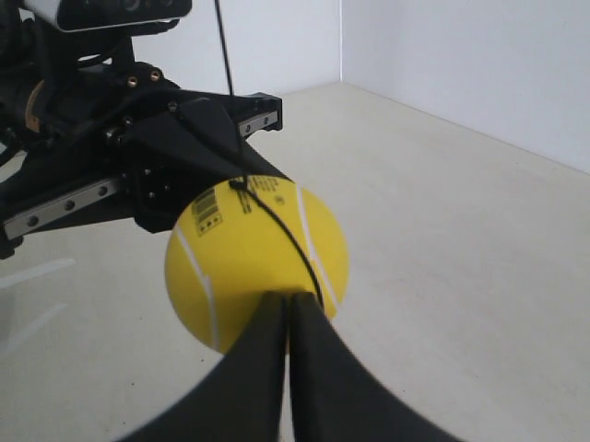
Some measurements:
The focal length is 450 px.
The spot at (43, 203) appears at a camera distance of 175 mm.
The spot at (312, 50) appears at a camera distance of 889 mm.
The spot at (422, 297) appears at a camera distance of 390 mm.
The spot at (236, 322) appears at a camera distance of 116 mm.
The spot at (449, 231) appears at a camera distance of 473 mm.
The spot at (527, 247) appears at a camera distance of 439 mm.
